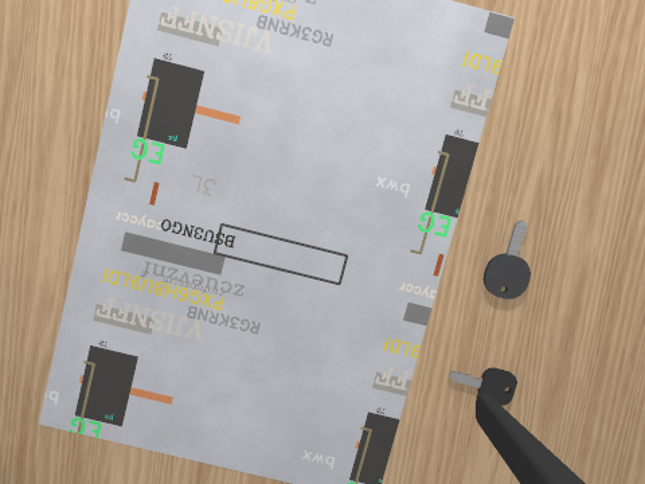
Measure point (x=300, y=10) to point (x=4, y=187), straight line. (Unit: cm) 20
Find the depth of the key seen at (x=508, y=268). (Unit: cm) 37
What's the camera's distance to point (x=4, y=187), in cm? 35
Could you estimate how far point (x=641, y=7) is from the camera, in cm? 36
